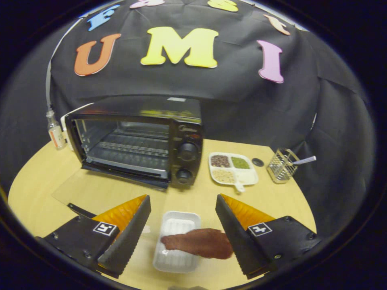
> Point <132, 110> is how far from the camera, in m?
~0.244 meters
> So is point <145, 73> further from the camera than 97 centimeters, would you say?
no
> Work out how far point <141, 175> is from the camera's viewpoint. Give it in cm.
~30.5 centimeters
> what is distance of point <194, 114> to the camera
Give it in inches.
~10.2 inches
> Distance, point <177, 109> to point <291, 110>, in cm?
~69.0 centimeters
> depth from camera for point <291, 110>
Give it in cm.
~56.5 centimeters
